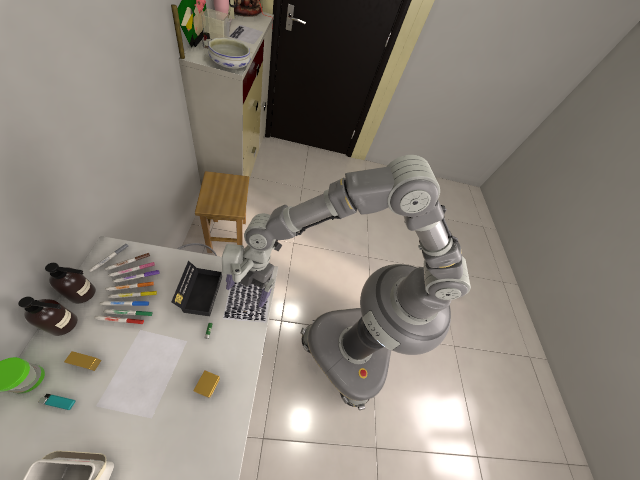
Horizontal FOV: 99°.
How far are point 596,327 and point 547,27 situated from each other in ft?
6.659

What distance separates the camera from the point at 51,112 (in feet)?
2.365

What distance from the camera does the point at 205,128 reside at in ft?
5.343

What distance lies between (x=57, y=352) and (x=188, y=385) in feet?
1.244

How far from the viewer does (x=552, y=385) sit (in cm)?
189.1

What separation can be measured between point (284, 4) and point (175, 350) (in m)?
2.227

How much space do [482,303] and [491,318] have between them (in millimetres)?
122

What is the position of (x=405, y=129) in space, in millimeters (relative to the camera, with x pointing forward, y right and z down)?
(2561, 800, -1034)

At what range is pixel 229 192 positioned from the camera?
5.378 ft

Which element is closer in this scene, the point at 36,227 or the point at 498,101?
the point at 36,227

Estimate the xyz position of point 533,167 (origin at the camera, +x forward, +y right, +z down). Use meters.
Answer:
(2.415, 1.885, -0.640)

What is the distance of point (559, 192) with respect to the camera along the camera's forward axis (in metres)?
2.139

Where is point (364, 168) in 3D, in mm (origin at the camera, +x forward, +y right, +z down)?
(2787, 453, -728)

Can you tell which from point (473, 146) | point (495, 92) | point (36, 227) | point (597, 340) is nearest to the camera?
point (36, 227)

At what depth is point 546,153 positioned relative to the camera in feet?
7.594

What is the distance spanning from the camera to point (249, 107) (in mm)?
1707

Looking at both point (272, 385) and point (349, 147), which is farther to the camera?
point (349, 147)

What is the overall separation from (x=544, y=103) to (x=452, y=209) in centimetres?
109.6

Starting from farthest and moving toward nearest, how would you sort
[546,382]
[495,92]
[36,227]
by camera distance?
[495,92], [546,382], [36,227]

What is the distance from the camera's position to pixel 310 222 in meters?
0.586

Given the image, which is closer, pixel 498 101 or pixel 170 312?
pixel 170 312

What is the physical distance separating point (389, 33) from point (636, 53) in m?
1.613

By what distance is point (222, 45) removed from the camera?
143.2cm
